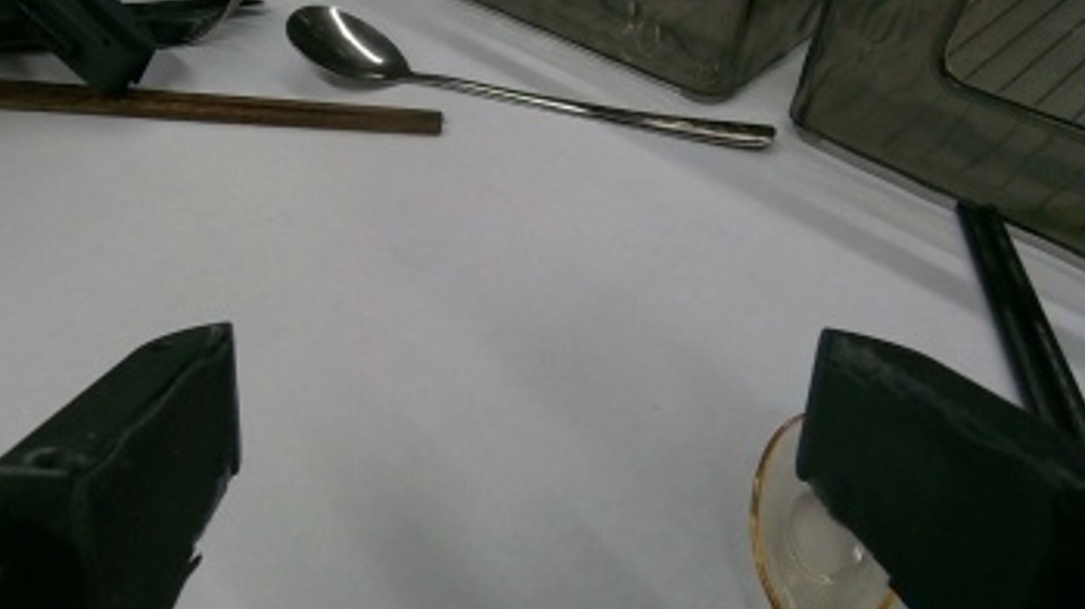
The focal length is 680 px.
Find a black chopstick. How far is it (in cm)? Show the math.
Location: (1021, 318)
Edge pixels: (1002, 341), (1047, 320)
Size in the image = √((1047 - 1002)² + (341 - 320)²) = 50 px
True size ≈ 1.2 cm
Depth = focal length × true size / size in the image = 680 × 1.2 / 50 = 16.3 cm
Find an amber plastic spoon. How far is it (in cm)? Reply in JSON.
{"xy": [806, 554], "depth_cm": 13.2}
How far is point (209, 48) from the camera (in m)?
0.301
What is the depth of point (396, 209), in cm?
21.3
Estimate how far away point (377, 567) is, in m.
0.142
